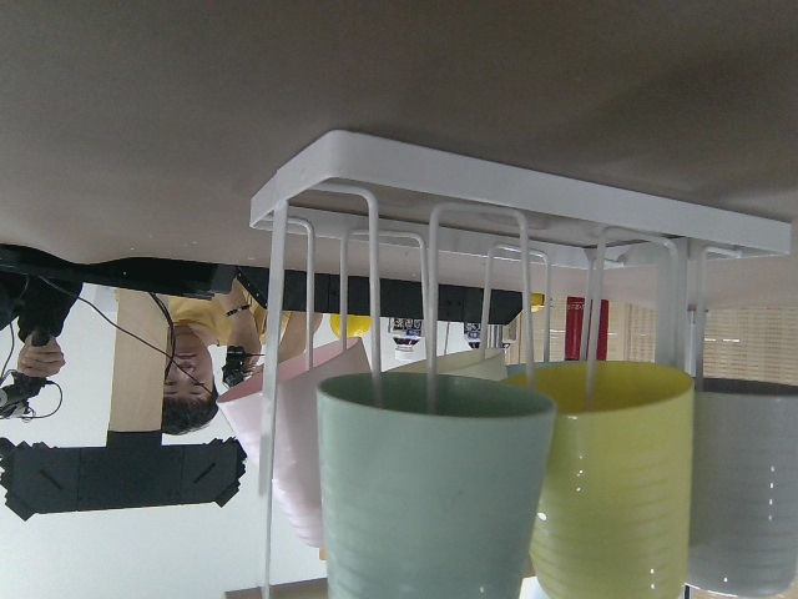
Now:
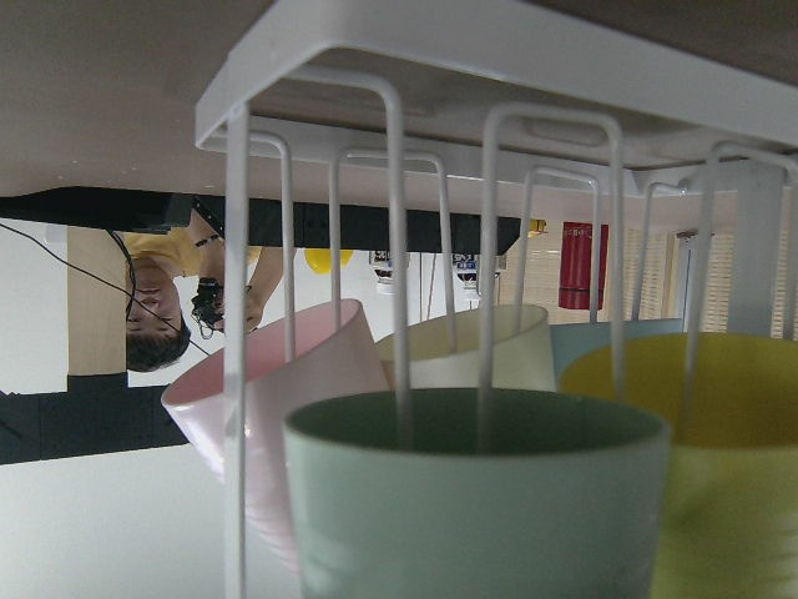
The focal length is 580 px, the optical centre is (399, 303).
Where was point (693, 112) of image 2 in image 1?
[558, 209]
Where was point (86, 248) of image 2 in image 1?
[134, 313]
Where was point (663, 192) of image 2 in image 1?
[608, 265]
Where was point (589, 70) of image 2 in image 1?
[483, 186]
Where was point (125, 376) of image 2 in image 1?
[160, 434]
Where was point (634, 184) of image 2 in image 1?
[586, 259]
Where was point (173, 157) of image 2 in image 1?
[227, 234]
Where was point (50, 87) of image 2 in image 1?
[157, 187]
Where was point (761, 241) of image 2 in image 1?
[674, 301]
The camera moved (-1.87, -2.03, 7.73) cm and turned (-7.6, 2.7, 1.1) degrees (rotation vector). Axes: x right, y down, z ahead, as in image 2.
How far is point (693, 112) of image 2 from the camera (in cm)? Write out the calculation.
Match in image 1: (558, 209)
Lens distortion: small
Without the rotation = (558, 209) rotated by (7.6, -2.7, -1.1) degrees = (531, 127)
Shift in x = 531 - 693 = -162 px
Pixels from centre = 531 - 399 = 132 px
Depth = (focal length × move right - pixels from centre × move ahead) / shift = (580 × (-1.87) - 132 × 7.73) / (-162) = (-1084.6 - 1020.36) / (-162) = -2104.96 / (-162) = 13.0 cm
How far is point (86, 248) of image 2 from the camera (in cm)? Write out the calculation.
Match in image 1: (134, 313)
Lens distortion: small
Without the rotation = (134, 313) rotated by (7.6, -2.7, -1.1) degrees = (98, 241)
Shift in x = 98 - 86 = 12 px
Pixels from centre = 98 - 399 = -301 px
Depth = (focal length × move right - pixels from centre × move ahead) / shift = (580 × (-1.87) - (-301) × 7.73) / 12 = (-1084.6 - (-2326.73)) / 12 = 1242.13 / 12 = 103.5 cm
